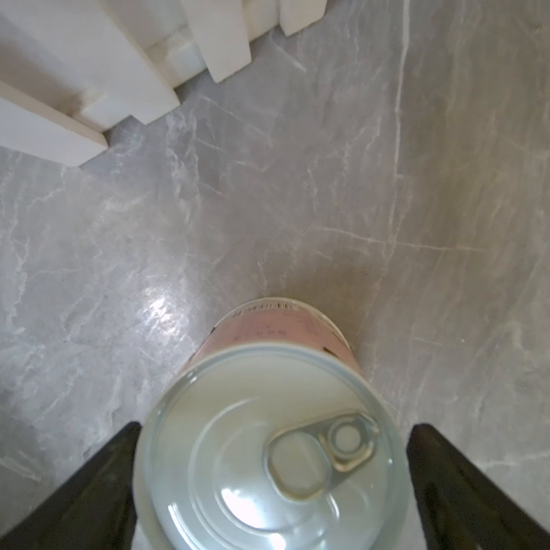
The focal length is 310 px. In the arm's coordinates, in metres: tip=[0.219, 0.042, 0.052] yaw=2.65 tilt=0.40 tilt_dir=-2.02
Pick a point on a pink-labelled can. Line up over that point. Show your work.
Pink-labelled can: at (274, 456)
Where the gripper would land: (273, 440)
Gap right in the image ≈ 0.001 m
Gap up in the image ≈ 0.003 m
Image right, in the arm's axes = (cos(yaw), sin(yaw)) = (cos(2.65), sin(2.65)) = (-0.882, 0.472)
Image up, in the arm's axes = (-sin(yaw), cos(yaw)) = (-0.472, -0.882)
Move = gap right × image right + gap up × image up = 0.001 × (-0.882, 0.472) + 0.003 × (-0.472, -0.882) = (-0.002, -0.002) m
Goal = tip + move = (0.219, 0.042) + (-0.002, -0.002) = (0.217, 0.040) m
Distance to move = √((-0.002)² + (-0.002)²) = 0.003 m
Lined up before the move (within 0.02 m)? 0.003 < 0.02, so yes
